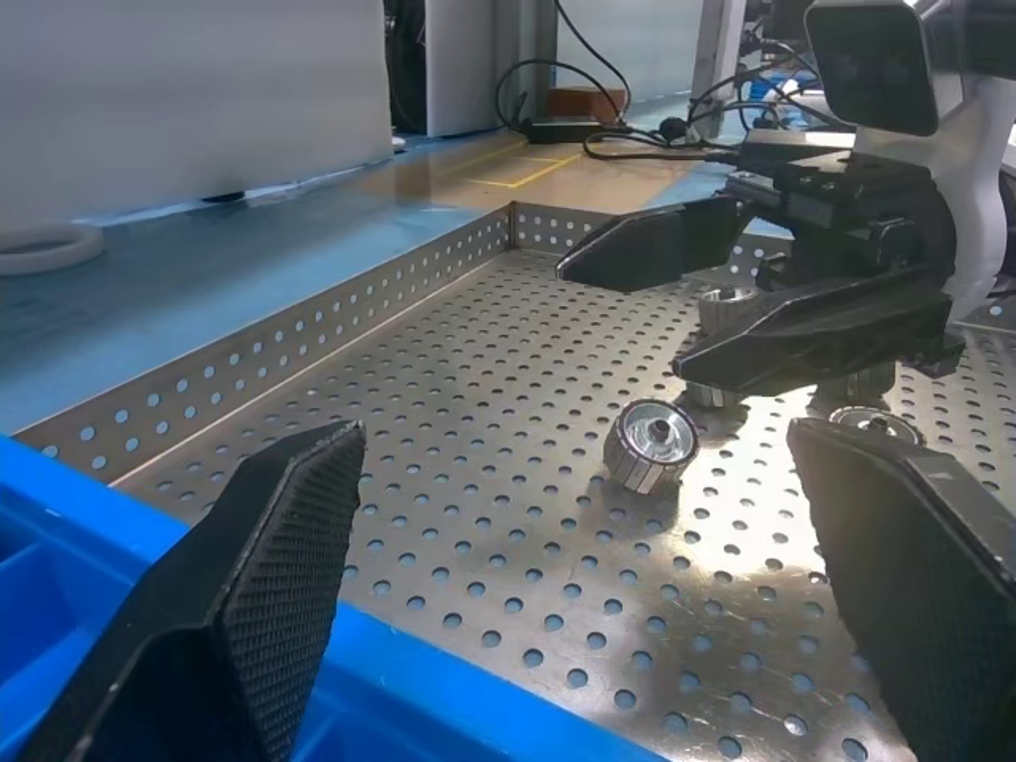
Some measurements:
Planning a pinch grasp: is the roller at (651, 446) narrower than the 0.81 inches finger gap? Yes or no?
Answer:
No
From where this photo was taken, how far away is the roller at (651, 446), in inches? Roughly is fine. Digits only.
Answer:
10
